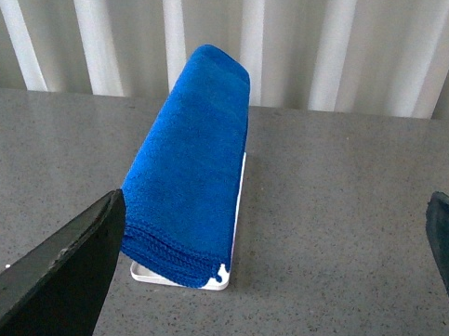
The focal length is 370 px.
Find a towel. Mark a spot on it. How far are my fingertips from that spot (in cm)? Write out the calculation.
Where the fingertips would meet: at (271, 206), depth ≈ 10.2 cm
Towel: at (188, 164), depth ≈ 33.0 cm
Ahead = object depth - fingertip depth = 33.0 - 10.2 = 22.8 cm
Right of the fingertips ≈ -5.4 cm
Down from the fingertips ≈ 1.1 cm
Total distance = √(ahead² + right² + down²) = √(22.8² + (-5.4)² + 1.1²) = 23.5 cm
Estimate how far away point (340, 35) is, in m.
0.63
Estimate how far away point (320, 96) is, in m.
0.71
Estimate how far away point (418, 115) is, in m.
0.72
